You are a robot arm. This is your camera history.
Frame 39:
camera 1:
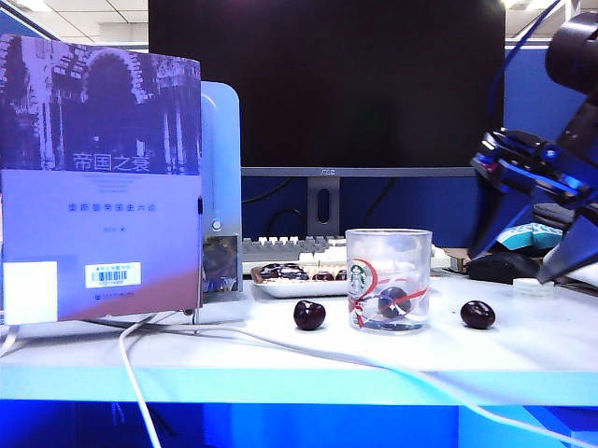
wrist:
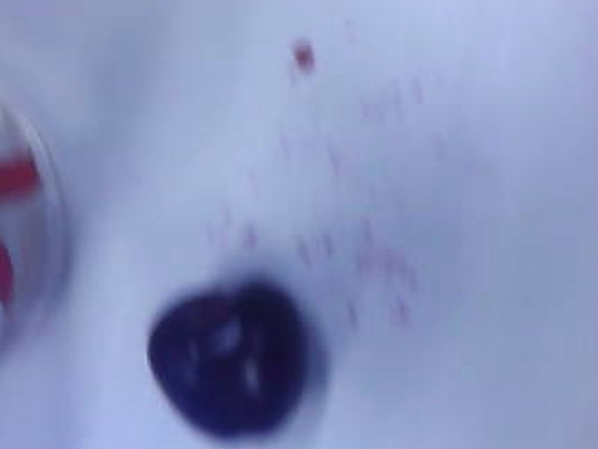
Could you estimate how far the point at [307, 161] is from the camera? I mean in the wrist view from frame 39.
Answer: Approximately 16.5 centimeters
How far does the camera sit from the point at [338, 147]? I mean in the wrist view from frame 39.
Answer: Approximately 16.3 centimeters
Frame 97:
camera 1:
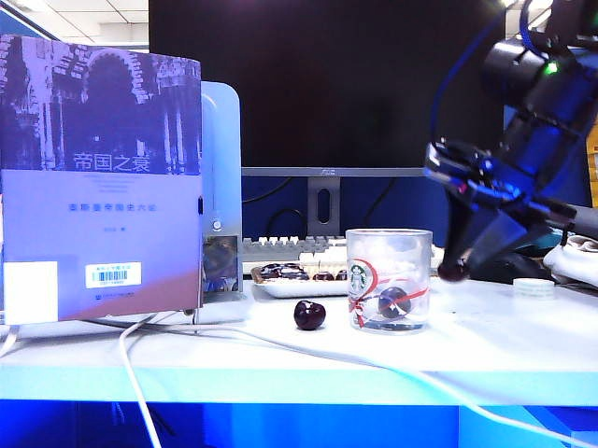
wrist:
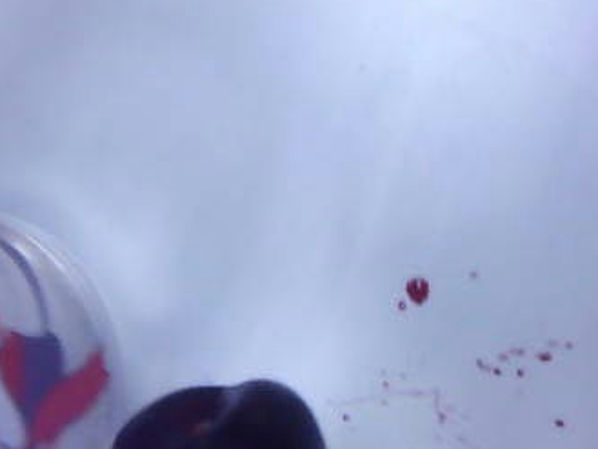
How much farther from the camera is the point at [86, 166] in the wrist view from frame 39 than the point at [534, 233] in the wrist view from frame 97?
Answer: 3.3 centimeters
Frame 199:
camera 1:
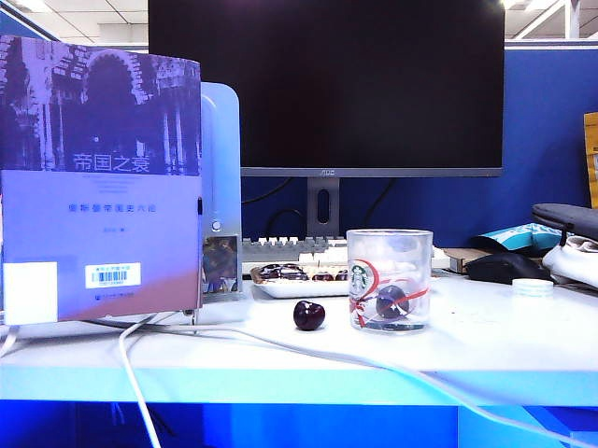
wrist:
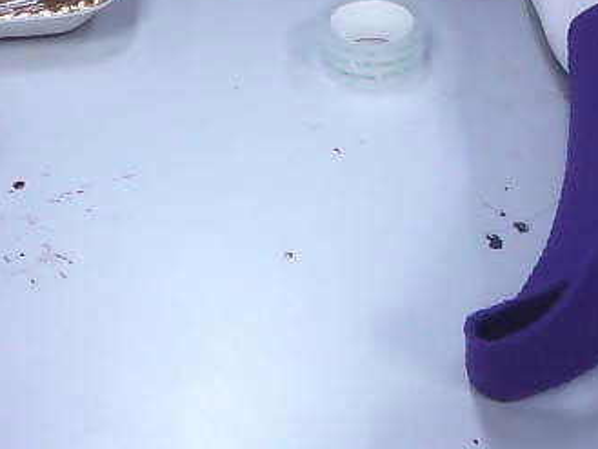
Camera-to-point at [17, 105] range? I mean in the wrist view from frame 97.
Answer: Approximately 17.4 centimeters
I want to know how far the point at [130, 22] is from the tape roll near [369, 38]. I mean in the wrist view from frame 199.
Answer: Approximately 11.5 centimeters
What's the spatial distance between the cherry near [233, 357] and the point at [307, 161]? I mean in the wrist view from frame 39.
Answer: Approximately 4.2 centimeters
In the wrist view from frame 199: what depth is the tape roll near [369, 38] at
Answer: Approximately 35.3 centimeters
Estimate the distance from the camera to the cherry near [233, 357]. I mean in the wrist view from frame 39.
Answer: Approximately 14.7 centimeters
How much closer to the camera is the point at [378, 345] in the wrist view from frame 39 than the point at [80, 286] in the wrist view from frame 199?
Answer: 11.2 centimeters
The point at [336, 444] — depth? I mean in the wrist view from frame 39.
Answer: Approximately 16.2 centimeters
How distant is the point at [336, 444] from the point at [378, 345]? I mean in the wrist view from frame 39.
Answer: Approximately 2.1 centimeters
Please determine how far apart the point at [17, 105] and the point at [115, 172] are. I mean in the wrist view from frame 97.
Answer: Approximately 2.7 centimeters
